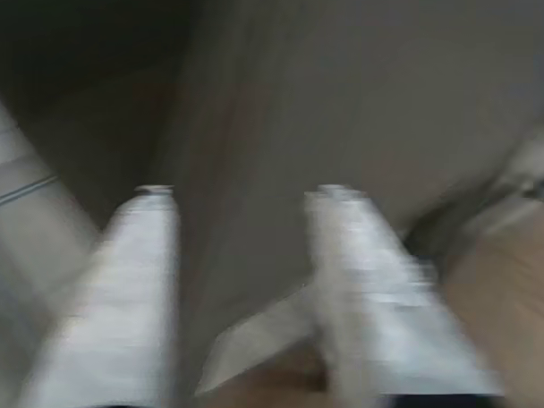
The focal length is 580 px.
Could you estimate how far point column 277, row 395 is from the camera?
a: 1.471 meters
b: 0.866 meters
Answer:
b
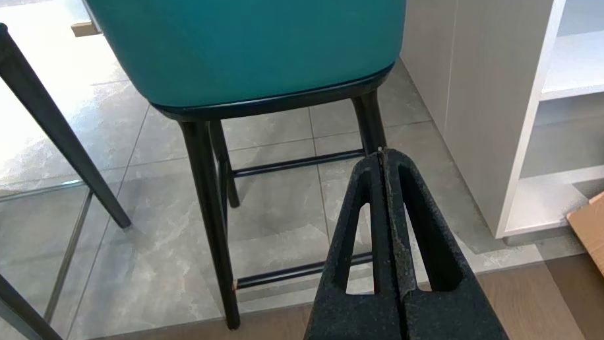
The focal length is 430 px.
Could you estimate how far point column 78, row 15 is from the camera?
a: 3.476 meters
b: 2.171 meters
Answer:
b
